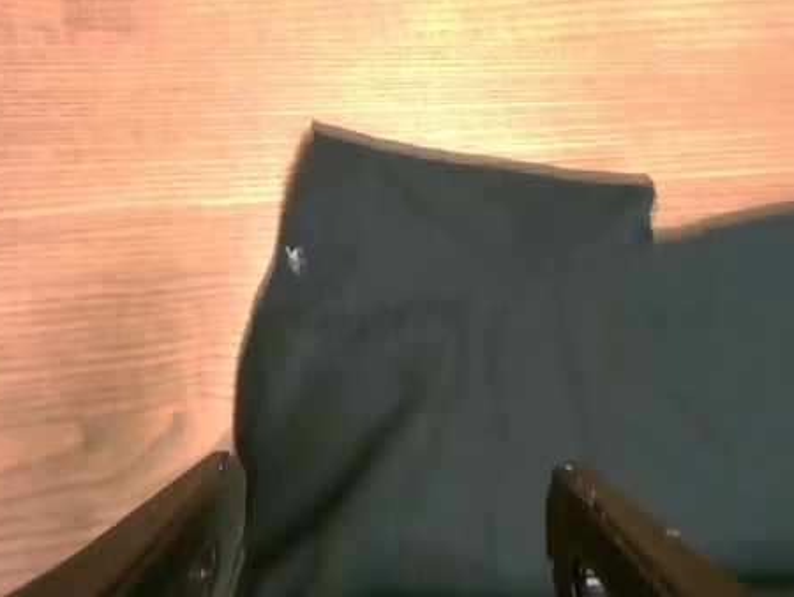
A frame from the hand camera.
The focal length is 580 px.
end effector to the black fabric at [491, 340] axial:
0.170 m
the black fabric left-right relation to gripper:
right
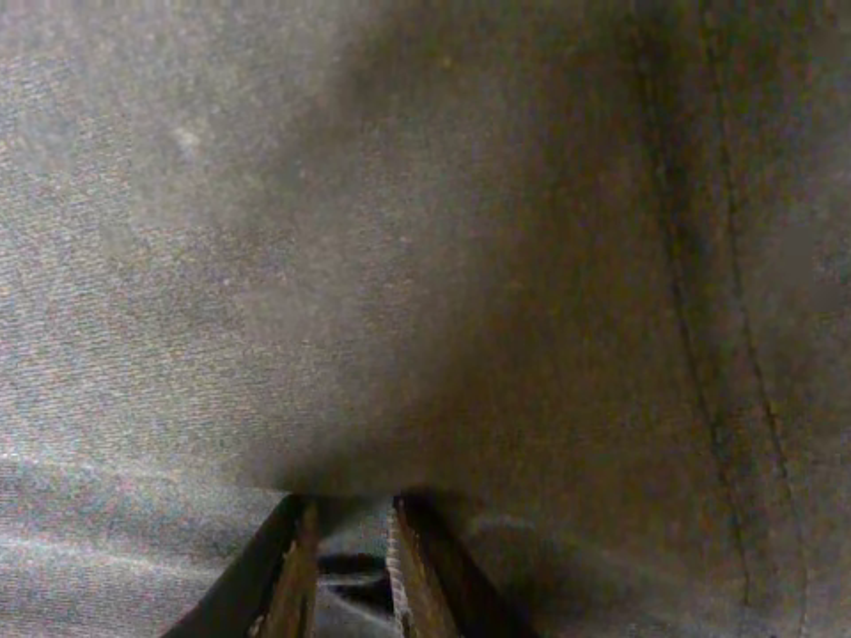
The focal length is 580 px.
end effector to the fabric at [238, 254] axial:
0.007 m
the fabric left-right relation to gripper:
left
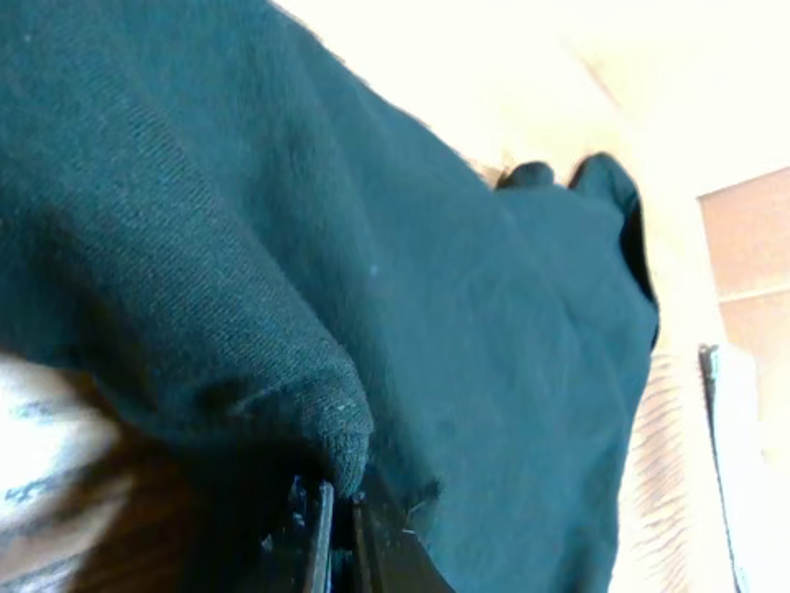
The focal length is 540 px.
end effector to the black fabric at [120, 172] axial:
0.028 m
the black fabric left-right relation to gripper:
left
